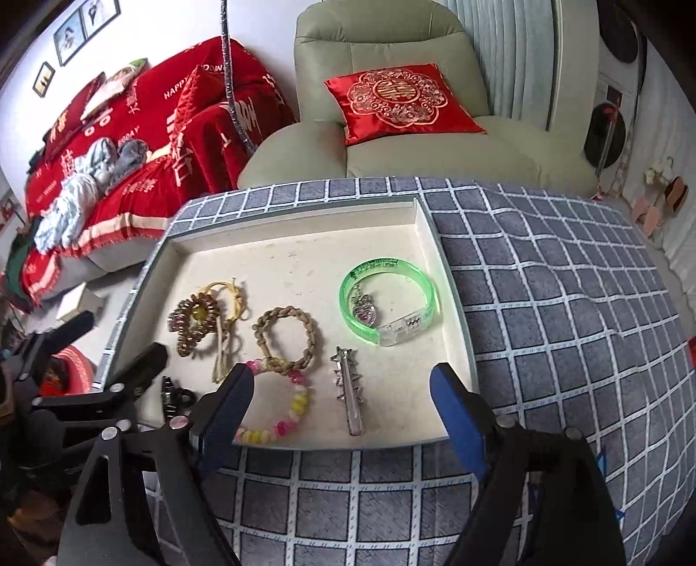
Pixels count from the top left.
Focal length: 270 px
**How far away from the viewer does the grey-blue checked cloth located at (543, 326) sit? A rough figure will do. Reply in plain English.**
18 centimeters, roughly.

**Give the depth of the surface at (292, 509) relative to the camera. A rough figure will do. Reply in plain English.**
13 centimeters or so.

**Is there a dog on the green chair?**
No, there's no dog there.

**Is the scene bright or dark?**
Bright and evenly lit

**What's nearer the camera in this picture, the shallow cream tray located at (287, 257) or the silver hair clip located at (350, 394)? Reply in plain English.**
It looks like the silver hair clip is nearer.

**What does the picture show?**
A gripper's dark jaws are over a shallow cream tray of bracelets and a silver clip on a checked cloth, with a green padded seat and a red-covered sofa behind.

